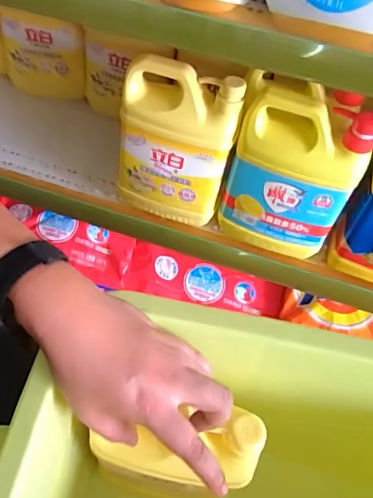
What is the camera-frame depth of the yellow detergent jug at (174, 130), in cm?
60.3
